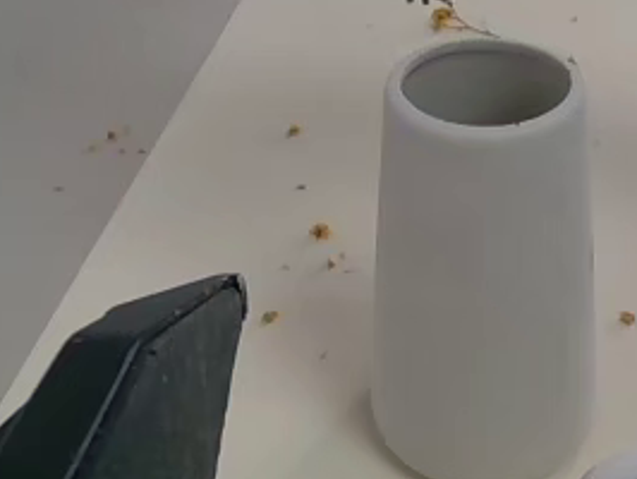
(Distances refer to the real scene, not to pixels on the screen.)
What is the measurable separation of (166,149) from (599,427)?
0.273 metres

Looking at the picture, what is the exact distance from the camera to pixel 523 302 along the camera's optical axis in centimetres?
27.6

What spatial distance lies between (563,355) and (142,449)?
0.235 metres

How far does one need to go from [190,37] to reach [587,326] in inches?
14.92

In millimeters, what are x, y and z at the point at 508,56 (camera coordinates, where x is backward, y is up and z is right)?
(-266, 53, 55)

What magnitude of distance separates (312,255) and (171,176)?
0.331ft

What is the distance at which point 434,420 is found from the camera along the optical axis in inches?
11.65

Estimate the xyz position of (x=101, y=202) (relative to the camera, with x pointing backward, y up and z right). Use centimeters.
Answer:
(-46.8, 1.8, -10.2)

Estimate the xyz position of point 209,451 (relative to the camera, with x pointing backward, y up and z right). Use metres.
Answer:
(-0.093, -0.021, -0.010)

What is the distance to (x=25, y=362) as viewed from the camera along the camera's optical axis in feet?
1.269

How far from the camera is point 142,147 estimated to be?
0.503 meters

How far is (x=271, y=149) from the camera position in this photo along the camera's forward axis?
484mm

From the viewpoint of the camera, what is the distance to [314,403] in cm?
34.7

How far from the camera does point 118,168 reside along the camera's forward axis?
49.1cm

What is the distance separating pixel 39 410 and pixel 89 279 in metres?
0.355

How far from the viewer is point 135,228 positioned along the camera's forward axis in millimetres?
446

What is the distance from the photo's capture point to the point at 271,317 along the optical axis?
0.386m

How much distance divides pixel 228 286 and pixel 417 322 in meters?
0.183
